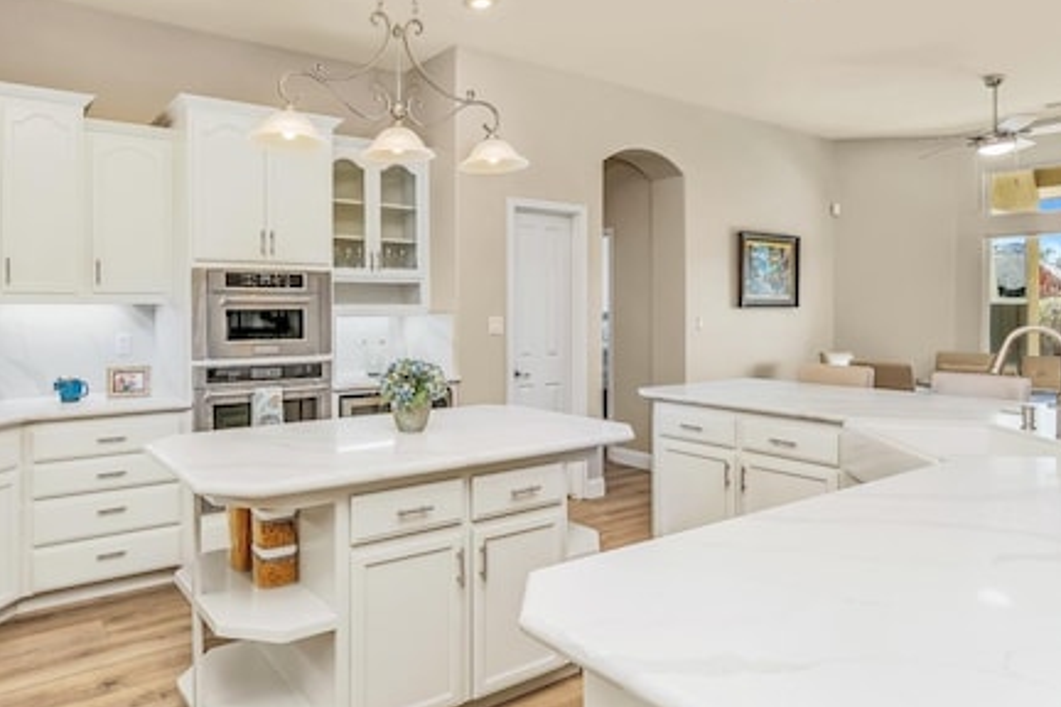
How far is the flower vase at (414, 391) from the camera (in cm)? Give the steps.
Edges: (414, 358), (414, 434)
Physical span ≈ 26.7 cm
Apparent span = 434 - 358 = 76 px
Focal length ≈ 690 px
Distance = focal length * physical span / apparent span = 690 * 26.7 / 76 = 242.4 cm
